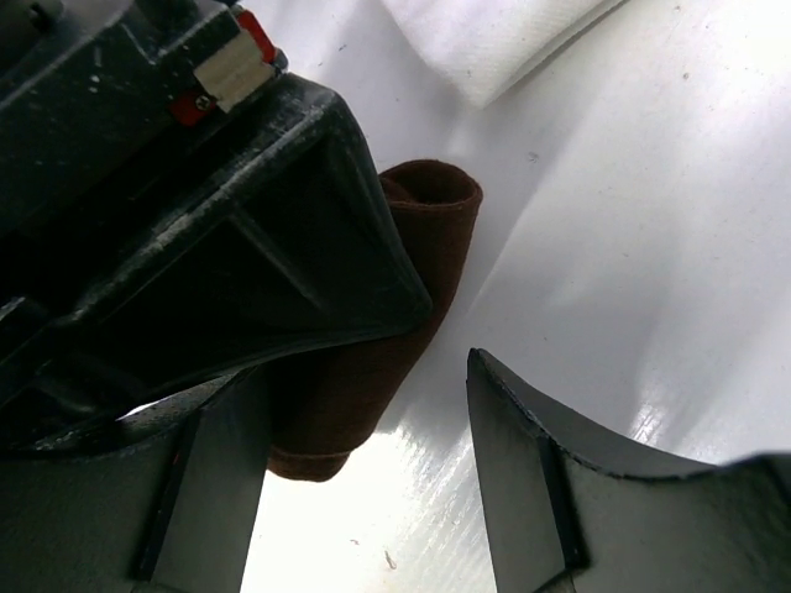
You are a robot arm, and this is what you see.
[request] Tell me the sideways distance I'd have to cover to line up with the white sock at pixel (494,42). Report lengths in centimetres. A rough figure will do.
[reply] 3 centimetres to the right
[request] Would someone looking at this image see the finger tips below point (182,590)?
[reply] no
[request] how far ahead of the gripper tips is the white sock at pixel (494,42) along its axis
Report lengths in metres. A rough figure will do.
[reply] 0.06 metres
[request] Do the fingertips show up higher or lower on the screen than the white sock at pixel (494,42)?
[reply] lower
